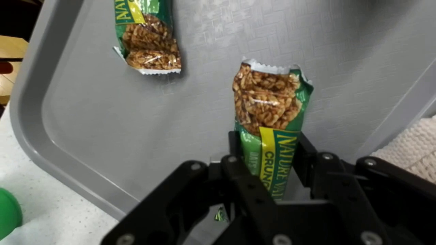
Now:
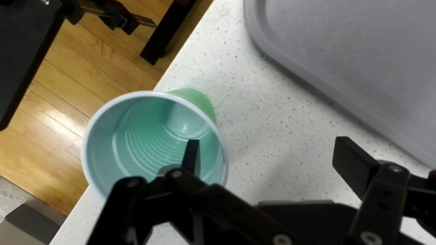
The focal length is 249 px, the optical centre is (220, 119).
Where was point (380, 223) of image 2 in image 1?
on the gripper
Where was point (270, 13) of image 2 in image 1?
[49, 125]
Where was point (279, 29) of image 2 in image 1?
[58, 139]
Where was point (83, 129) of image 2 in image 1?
hidden
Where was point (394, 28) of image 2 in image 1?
[158, 142]
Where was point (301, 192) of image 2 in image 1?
out of view
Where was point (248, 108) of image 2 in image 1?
[48, 207]
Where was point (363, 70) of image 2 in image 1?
[140, 179]
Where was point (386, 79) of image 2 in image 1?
hidden
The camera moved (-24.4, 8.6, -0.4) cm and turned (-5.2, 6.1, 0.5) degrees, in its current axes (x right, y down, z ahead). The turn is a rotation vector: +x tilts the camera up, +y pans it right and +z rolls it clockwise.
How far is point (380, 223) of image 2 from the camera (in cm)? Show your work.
In image 1: it moves with the camera, so can't triangulate
Depth by eye ≈ 7.4 cm
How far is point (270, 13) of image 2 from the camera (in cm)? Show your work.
In image 1: (49, 125)
Lens distortion: small
Without the rotation = (49, 125) rotated by (5.2, -6.1, -0.5) degrees = (6, 104)
Parallax in x = 6 − 270 = -264 px
Pixels from centre = 6 − 220 = -214 px
Depth = (focal length × move right − pixels from centre × move ahead) ÷ parallax = (249 × (-24.4) − (-214) × (-0.4)) ÷ (-264) = (-6075.6 − 85.6) ÷ (-264) = -6161.2 ÷ (-264) = 23.3 cm
